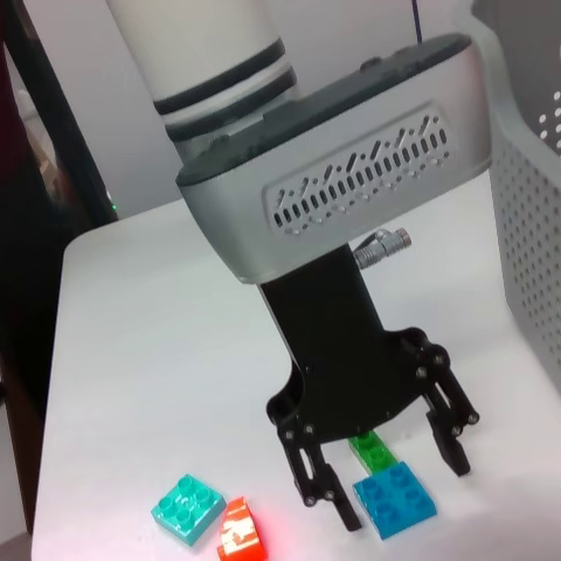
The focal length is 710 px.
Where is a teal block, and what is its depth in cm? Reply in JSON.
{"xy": [186, 507], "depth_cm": 39.5}
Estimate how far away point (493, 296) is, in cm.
46.6
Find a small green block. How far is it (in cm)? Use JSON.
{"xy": [373, 447], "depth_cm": 38.7}
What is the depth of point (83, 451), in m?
0.47
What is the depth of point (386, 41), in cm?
75.1
